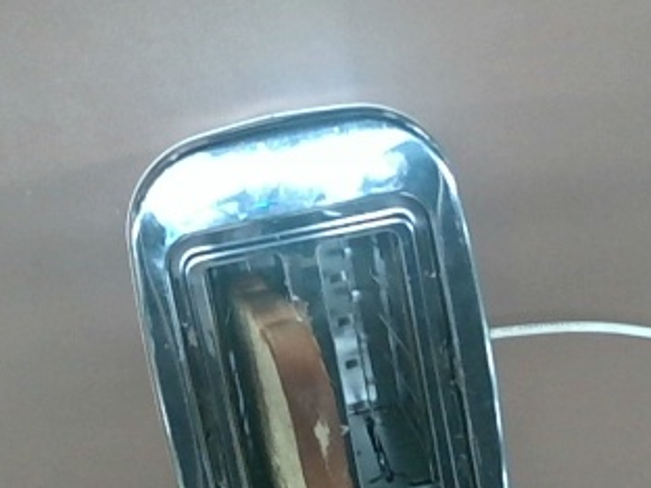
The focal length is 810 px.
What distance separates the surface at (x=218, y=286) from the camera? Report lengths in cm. It's 37.2 centimeters away.
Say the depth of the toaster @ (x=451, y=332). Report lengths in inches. 14.7 inches.
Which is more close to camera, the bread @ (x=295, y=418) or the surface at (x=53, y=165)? The bread @ (x=295, y=418) sits closer.
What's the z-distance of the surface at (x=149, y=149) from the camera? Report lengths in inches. The surface at (x=149, y=149) sits about 20.7 inches away.
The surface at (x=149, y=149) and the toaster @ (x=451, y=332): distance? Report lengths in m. ~0.253 meters
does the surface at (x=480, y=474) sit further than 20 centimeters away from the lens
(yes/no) Yes.
